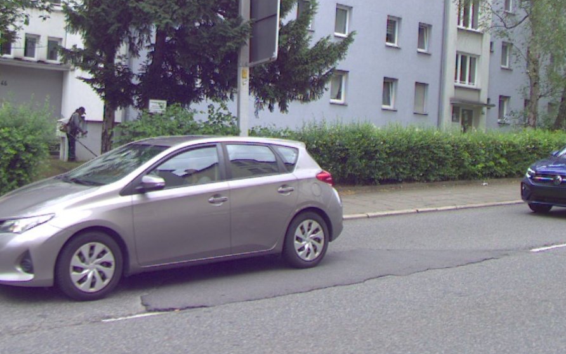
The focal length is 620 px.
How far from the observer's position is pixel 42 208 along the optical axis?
17.5 ft

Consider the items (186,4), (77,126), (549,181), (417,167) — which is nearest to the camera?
(186,4)

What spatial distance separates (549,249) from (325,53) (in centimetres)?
742

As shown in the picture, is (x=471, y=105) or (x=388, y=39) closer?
(x=388, y=39)

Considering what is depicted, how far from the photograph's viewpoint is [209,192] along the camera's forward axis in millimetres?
6428

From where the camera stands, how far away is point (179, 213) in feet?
20.0

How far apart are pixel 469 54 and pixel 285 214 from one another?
93.2 ft

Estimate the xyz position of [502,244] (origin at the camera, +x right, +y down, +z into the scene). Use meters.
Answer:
(2.77, 0.81, 8.78)

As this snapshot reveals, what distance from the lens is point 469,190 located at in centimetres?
1457

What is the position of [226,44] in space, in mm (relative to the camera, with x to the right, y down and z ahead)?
(-1042, -2374, 11544)

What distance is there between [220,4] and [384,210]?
4832 mm

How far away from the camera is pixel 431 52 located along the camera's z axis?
101 feet

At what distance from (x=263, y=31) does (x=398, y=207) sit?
3987 millimetres

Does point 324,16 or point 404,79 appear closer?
point 324,16

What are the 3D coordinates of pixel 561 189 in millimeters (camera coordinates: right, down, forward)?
(4785, 157, 11977)

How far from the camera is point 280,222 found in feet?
22.8

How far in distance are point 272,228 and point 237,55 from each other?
575cm

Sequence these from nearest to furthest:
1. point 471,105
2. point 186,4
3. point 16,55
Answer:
point 186,4, point 16,55, point 471,105

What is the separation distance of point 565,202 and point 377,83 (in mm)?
15627

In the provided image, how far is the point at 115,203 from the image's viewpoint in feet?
18.9

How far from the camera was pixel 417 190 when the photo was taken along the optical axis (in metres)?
14.2

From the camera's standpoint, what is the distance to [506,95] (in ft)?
114

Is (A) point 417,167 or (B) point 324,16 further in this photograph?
(B) point 324,16
